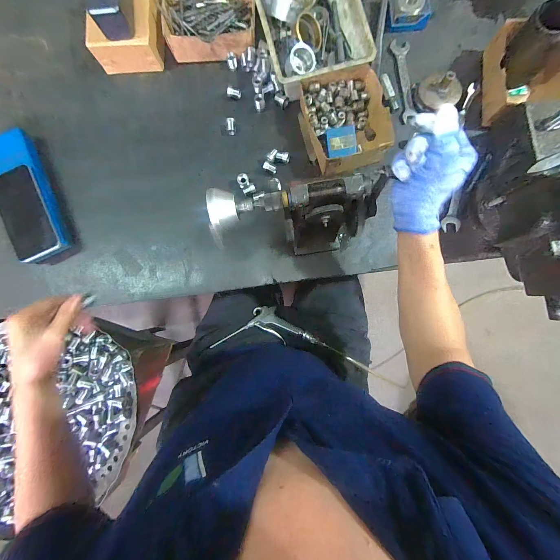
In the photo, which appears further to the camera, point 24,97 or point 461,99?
point 24,97

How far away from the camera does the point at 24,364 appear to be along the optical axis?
0.996ft

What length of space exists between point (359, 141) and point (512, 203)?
279 millimetres

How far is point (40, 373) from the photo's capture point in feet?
1.039

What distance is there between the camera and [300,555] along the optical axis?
155mm

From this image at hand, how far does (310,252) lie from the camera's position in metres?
0.472

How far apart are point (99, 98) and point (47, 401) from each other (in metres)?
0.554

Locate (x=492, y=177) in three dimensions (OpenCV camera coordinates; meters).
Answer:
(0.370, -0.178, 0.445)

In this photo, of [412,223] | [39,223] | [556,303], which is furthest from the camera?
[39,223]

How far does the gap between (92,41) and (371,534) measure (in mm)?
778

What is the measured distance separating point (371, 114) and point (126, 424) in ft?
2.463

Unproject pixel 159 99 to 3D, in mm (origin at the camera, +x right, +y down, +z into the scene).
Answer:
(-244, -366, 519)

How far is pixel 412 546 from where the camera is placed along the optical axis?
0.148 m

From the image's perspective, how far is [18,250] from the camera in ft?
1.465

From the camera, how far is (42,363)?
1.039ft

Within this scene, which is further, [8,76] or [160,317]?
[160,317]

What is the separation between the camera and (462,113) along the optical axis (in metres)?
0.484

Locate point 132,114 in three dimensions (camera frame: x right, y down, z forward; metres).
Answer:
(-0.294, -0.329, 0.511)

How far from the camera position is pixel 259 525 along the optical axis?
0.170m

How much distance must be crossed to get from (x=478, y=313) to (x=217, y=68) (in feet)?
3.993

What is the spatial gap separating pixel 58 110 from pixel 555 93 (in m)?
0.966

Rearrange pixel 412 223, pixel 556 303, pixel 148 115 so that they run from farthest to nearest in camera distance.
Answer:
pixel 148 115 > pixel 556 303 > pixel 412 223

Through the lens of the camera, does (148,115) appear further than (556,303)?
Yes
